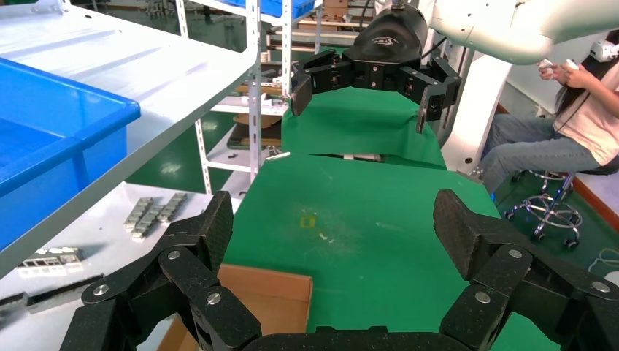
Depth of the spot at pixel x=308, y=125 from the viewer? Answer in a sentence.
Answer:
From the lens, the spot at pixel x=308, y=125 is about 144.0 centimetres away.
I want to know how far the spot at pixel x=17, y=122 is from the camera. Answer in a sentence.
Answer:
The spot at pixel x=17, y=122 sits 37.9 centimetres from the camera.
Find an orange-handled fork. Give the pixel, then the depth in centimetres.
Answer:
I can't see the orange-handled fork here.
